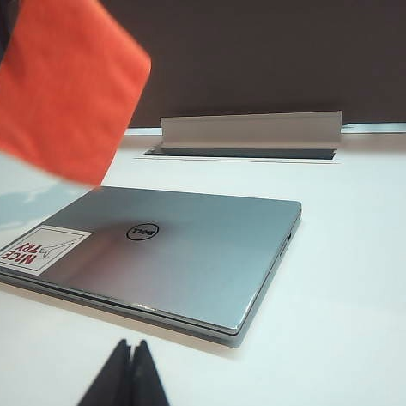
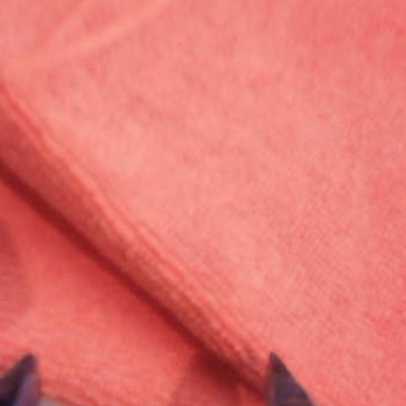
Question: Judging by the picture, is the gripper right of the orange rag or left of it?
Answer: left

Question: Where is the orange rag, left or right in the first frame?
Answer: left

